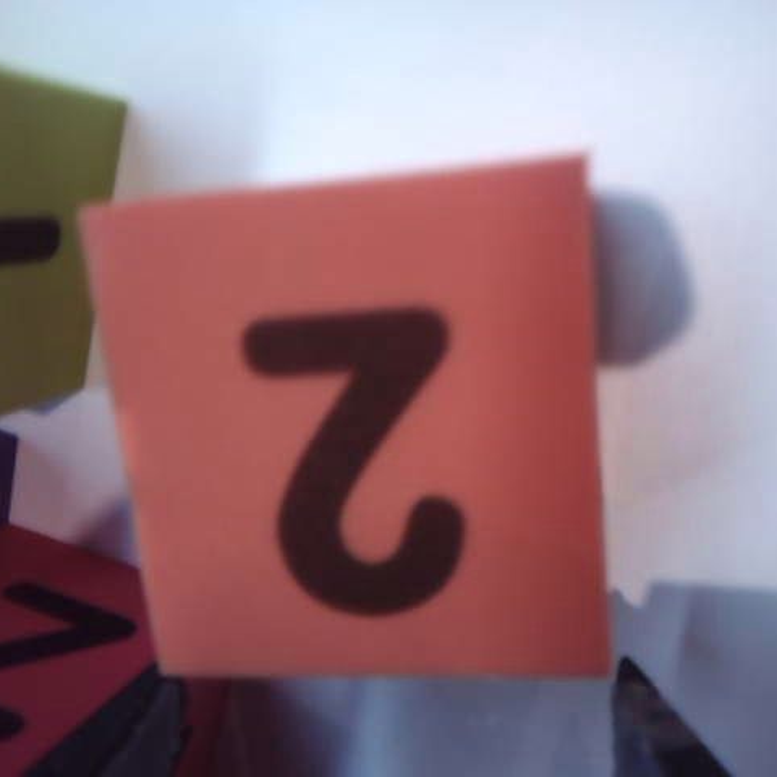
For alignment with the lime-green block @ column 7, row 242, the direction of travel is left.
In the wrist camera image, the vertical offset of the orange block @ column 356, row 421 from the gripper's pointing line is 4.2 cm up.
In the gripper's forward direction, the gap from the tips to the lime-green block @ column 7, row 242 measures 3.5 cm.
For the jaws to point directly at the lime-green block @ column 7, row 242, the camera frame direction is up.
